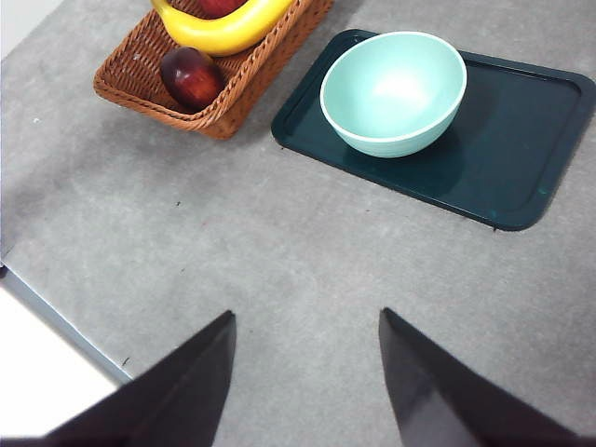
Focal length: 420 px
- ok so the point at (566,31) and the point at (558,385), which one is further away from the camera in this shot
- The point at (566,31) is further.
- Estimate the camera's range to the point at (89,107). No need to be exact.
- It's 55cm away.
- Which one is deeper in the image, the point at (573,203) or the point at (164,409)?
- The point at (573,203) lies farther out.
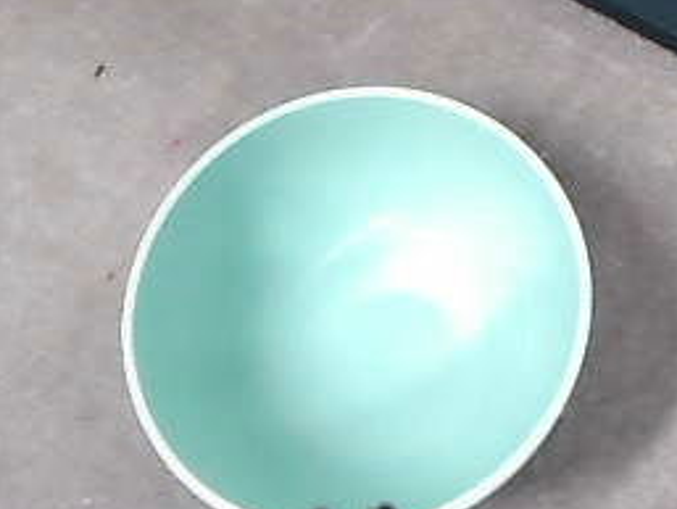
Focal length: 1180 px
- ok so the point at (385,75) and the point at (509,373), which one is further away from the camera in this shot
- The point at (385,75) is further.
- Estimate the camera's range to the point at (88,365). No need to be exact.
- It's 37cm away.
- Which one is deeper in the image, the point at (56,6) or the point at (204,333)?
- The point at (56,6) lies farther out.
